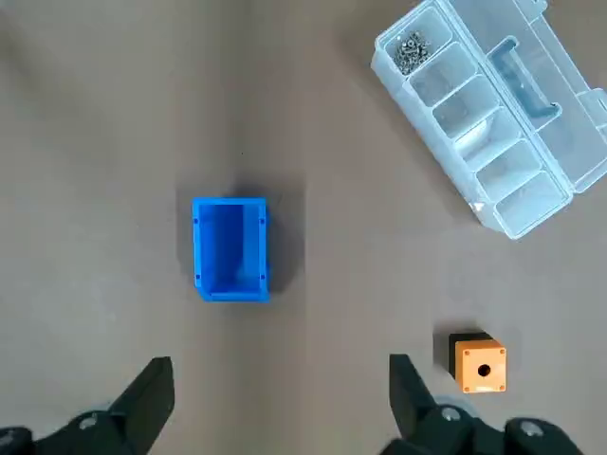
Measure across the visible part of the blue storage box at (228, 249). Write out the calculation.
Physical span ≈ 11.2 cm
Opposite edges: (193, 250), (265, 248)
Span in the image = √((265 − 193)² + (250 − 248)²) = 72 px
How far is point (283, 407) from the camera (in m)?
0.680
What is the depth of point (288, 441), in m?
0.688
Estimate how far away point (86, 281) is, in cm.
66.0
